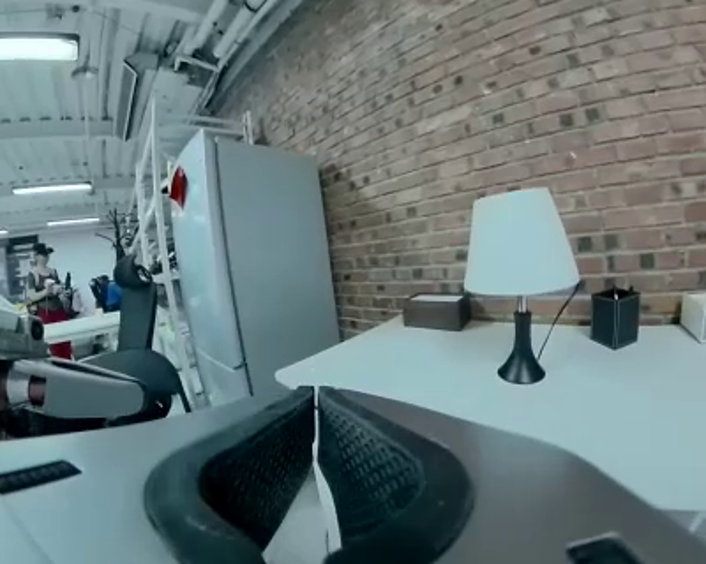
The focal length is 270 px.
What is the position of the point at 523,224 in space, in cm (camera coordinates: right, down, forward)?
(28.8, -9.0, 41.0)

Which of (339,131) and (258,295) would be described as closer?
(258,295)

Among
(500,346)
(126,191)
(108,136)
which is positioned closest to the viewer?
(500,346)

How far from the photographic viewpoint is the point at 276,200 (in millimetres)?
981

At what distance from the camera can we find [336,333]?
4.114 ft

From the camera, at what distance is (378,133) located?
0.995 meters

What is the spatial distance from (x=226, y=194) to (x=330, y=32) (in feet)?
3.387

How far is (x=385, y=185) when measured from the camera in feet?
3.377

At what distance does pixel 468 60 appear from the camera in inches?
27.73

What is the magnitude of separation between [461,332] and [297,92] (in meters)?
1.425

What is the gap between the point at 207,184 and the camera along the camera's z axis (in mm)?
764

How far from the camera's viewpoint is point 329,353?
2.604ft

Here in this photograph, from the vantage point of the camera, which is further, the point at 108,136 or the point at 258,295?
the point at 108,136

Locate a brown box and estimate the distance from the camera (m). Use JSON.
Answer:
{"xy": [435, 314], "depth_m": 0.864}

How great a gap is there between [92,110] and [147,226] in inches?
71.94

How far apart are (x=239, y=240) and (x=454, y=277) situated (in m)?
0.771

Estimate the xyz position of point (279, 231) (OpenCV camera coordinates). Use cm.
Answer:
(-28.5, -19.6, 99.6)

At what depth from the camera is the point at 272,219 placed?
38.21 inches

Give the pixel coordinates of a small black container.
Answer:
(613, 318)
